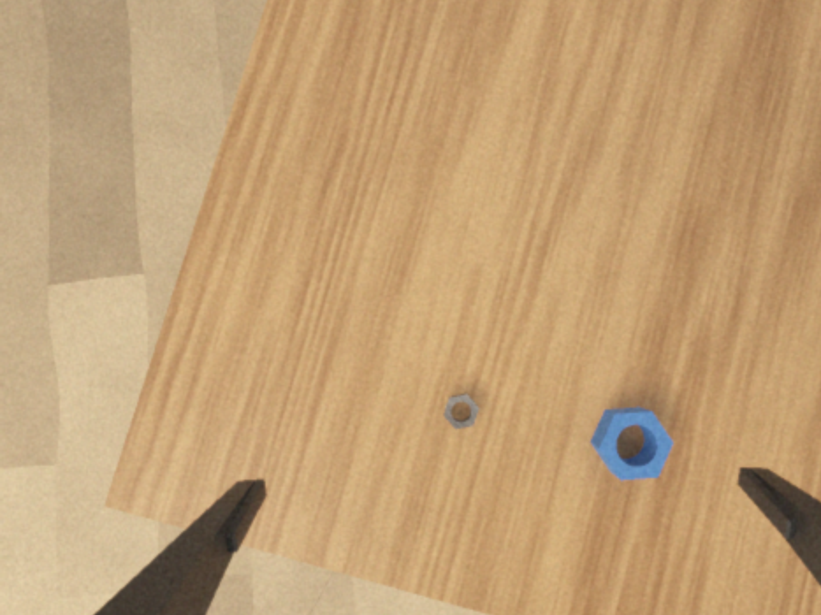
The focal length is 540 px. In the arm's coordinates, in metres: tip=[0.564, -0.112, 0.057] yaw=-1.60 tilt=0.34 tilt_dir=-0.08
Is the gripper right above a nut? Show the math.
Nut: pixel (466, 420)
Spot straight below the gripper: (471, 409)
Offset right in the image ≈ -0.002 m
Offset up in the image ≈ -0.005 m
Image right, in the arm's axes = (cos(yaw), sin(yaw)) = (cos(-1.60), sin(-1.60)) = (-0.029, -1.000)
Image up, in the arm's axes = (-sin(yaw), cos(yaw)) = (1.000, -0.029)
Move = offset right · image right + offset up · image up = -0.002 · (-0.029, -1.000) + (-0.005) · (1.000, -0.029) = (-0.005, 0.002) m
Target = tip + move = (0.564, -0.112) + (-0.005, 0.002) = (0.559, -0.110) m
Distance to move = √((-0.005)² + 0.002²) = 0.005 m
Lined up (within 0.02 m)? 0.005 < 0.02, so yes
